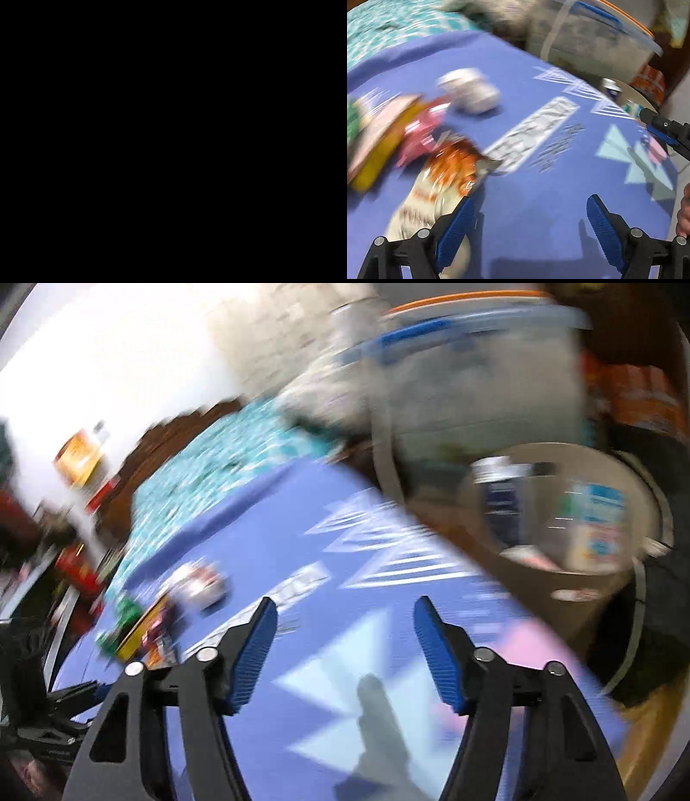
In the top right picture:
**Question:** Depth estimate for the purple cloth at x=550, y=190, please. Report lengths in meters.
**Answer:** Roughly 0.162 meters

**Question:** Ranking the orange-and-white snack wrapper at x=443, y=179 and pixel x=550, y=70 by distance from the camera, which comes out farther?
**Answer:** Pixel x=550, y=70

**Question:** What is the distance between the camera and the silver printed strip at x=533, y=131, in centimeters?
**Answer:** Roughly 21.1 centimeters

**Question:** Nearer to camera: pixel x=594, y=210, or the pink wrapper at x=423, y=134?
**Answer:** Pixel x=594, y=210

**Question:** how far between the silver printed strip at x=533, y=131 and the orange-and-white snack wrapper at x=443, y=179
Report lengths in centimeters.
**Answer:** Roughly 12.0 centimeters

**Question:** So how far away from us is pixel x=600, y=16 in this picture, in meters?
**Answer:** Roughly 0.366 meters

